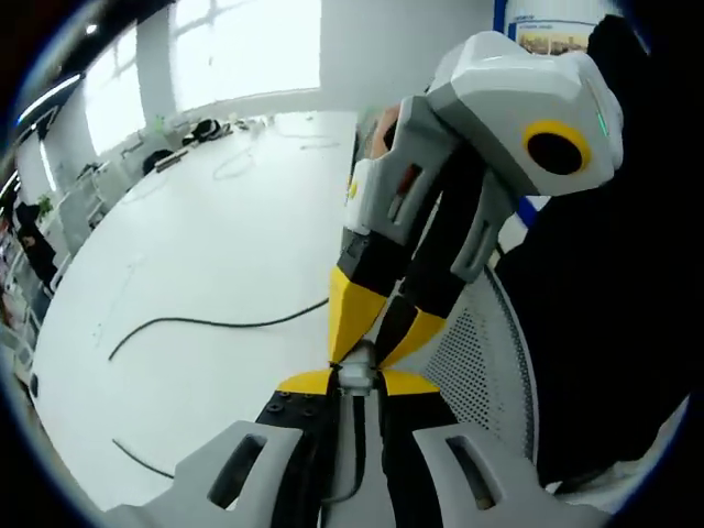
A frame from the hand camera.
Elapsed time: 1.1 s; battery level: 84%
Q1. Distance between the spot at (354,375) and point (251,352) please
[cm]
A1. 29.4 centimeters.

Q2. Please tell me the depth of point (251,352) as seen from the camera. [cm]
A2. 32.9 centimeters.

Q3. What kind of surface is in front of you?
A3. It is a large white tabletop in a bright room with windows.

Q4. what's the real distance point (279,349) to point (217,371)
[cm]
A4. 11.7 centimeters.

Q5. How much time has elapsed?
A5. 1.1 s

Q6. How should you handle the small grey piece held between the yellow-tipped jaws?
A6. Grip it gently and keep it steady

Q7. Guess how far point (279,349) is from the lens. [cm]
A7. 33.8 centimeters.

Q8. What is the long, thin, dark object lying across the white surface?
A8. A cable

